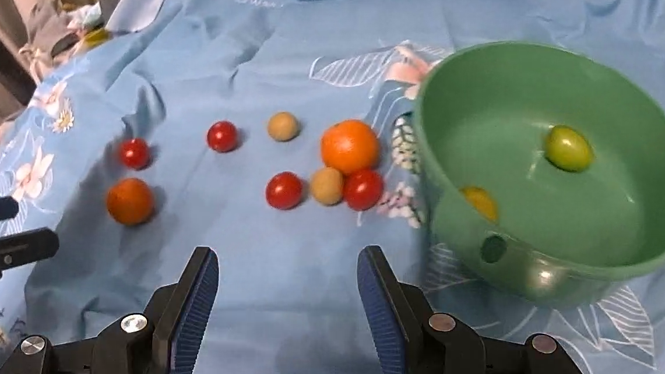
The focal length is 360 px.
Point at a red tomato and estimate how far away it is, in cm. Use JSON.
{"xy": [362, 186], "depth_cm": 24.3}
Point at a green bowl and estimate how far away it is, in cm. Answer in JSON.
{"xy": [566, 236], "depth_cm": 19.2}
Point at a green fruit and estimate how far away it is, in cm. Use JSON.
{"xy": [569, 150], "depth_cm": 22.1}
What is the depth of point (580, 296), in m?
0.12
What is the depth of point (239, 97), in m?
0.38
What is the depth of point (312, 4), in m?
0.54
